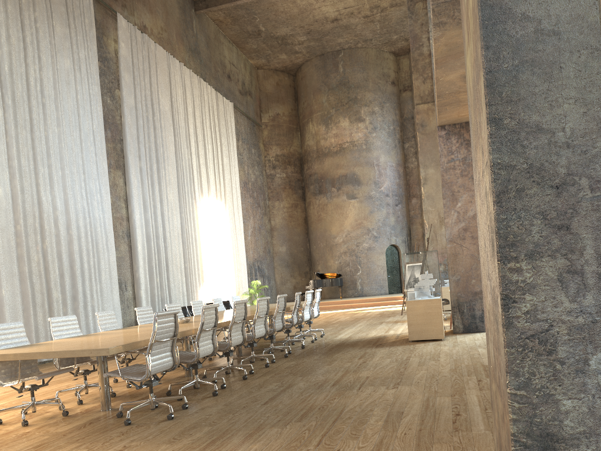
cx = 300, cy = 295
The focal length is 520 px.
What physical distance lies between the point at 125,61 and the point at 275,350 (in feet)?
31.1

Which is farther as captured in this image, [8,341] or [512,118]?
[8,341]

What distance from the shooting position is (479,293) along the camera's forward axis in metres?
9.46

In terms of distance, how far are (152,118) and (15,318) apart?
774 centimetres

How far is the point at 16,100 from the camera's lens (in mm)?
10032

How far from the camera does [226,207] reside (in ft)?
63.7

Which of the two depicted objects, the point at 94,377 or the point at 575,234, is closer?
the point at 575,234

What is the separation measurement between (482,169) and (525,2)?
0.71 m

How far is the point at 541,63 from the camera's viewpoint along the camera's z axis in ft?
6.79

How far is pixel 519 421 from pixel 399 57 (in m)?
25.6

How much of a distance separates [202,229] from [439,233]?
306 inches

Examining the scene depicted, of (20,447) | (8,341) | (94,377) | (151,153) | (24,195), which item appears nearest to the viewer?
(20,447)

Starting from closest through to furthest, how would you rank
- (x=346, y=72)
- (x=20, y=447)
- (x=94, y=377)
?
(x=20, y=447), (x=94, y=377), (x=346, y=72)

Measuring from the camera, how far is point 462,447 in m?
3.43

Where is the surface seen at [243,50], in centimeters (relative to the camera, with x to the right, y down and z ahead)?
(-248, -1072, 2257)

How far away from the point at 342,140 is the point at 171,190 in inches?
416

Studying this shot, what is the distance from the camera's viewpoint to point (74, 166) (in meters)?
11.5

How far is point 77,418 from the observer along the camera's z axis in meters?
5.23

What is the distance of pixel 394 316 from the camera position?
1482 centimetres

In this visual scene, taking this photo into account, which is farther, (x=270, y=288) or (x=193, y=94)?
(x=270, y=288)

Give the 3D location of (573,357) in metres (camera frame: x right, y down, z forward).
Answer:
(1.10, 0.25, 2.08)

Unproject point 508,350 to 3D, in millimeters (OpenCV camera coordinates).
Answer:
(867, 229, 2150)

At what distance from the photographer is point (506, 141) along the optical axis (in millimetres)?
2117
